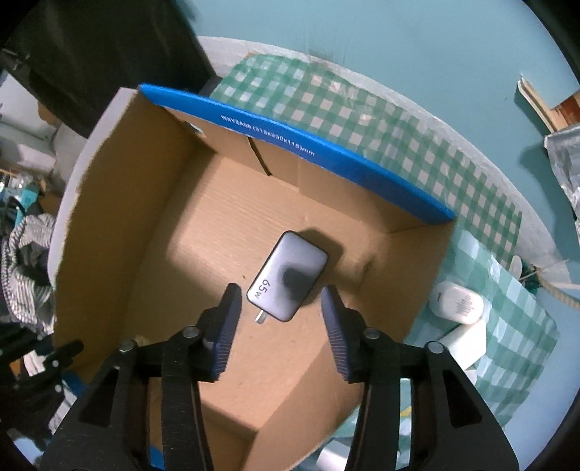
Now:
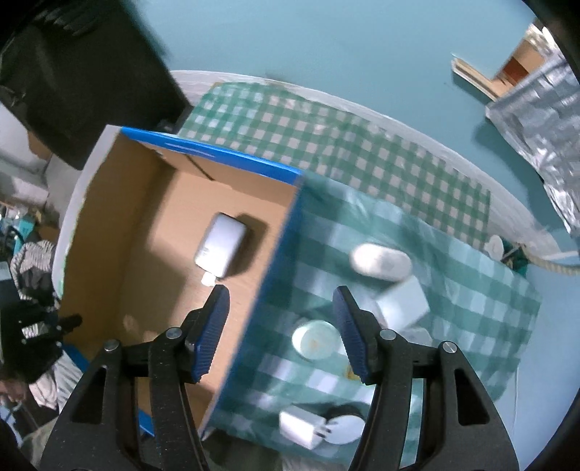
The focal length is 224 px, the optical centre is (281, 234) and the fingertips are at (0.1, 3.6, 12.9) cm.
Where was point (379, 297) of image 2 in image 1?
[444, 339]
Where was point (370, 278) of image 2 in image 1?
[444, 320]
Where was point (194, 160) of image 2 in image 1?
[256, 146]
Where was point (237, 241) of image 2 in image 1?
[313, 274]
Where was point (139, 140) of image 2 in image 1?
[169, 106]
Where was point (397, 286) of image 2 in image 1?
[464, 328]
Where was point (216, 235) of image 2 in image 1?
[281, 261]
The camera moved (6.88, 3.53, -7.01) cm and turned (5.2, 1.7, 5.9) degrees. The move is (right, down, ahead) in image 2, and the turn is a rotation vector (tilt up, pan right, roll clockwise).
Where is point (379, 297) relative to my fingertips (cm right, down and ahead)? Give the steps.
In image 1: (444, 339)
Lens distortion: too large to triangulate
Depth ≈ 22.5 cm
Right of the camera ≈ 10.9 cm
Down from the camera ≈ 7.0 cm
Offset = (right, down, depth) − fingertips = (10.9, 7.0, 22.5) − (0.1, 3.6, 12.9) = (10.8, 3.4, 9.6) cm
Is that point where the fingertips would close? no
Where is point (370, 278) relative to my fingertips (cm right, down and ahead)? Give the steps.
In image 1: (444, 320)
Lens distortion: too large to triangulate
Depth ≈ 25.2 cm
Right of the camera ≈ 10.8 cm
Down from the camera ≈ 5.3 cm
Offset = (right, down, depth) − fingertips = (10.8, 5.3, 25.2) − (0.1, 3.6, 12.9) = (10.7, 1.7, 12.3) cm
Is that point where the fingertips would close? no
